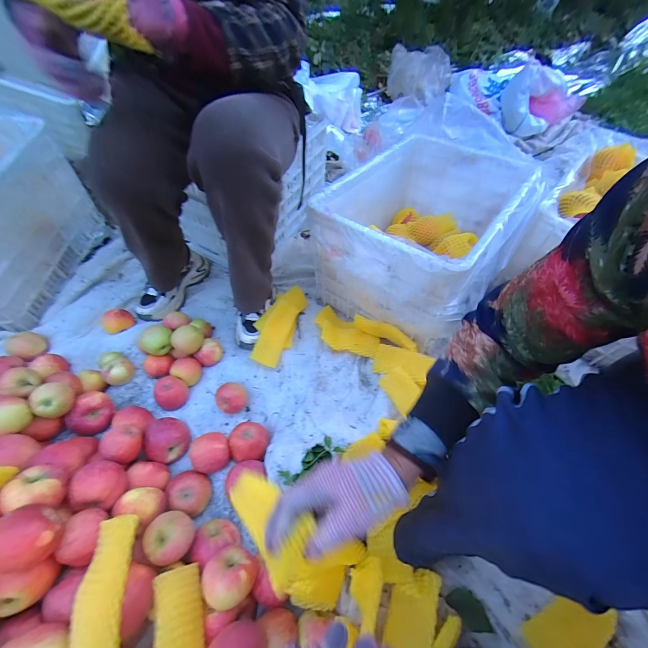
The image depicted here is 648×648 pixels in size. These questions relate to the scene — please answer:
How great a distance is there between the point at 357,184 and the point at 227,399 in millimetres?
617

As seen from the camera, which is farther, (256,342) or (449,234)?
(449,234)

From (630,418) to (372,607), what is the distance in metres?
0.421

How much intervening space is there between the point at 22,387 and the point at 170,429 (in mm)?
260

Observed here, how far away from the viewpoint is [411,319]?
64.5 cm

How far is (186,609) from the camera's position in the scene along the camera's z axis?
15.75 inches

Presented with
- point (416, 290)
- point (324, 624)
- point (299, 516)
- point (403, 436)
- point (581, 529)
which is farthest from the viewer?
point (416, 290)

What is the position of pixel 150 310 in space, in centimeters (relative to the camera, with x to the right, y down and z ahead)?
(-44.2, -3.5, 77.4)

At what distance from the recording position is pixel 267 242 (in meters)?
0.605

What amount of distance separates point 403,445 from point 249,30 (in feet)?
1.990

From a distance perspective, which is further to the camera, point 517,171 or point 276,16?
point 517,171

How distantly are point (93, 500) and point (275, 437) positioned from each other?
0.967ft

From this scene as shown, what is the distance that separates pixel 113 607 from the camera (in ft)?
1.191

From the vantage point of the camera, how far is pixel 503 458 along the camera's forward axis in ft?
0.748

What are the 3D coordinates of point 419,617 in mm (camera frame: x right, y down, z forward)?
(137, 422, 435)

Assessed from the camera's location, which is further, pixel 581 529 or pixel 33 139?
pixel 33 139

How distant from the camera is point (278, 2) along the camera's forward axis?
471mm

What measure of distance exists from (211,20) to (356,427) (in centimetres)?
67.9

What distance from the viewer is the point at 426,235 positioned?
97.9 centimetres

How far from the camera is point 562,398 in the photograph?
23.6cm

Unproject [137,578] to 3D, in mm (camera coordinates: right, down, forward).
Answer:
(-249, 339, 403)

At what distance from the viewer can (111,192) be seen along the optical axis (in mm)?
460

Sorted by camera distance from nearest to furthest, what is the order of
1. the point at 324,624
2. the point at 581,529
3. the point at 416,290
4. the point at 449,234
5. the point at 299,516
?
1. the point at 581,529
2. the point at 299,516
3. the point at 324,624
4. the point at 416,290
5. the point at 449,234
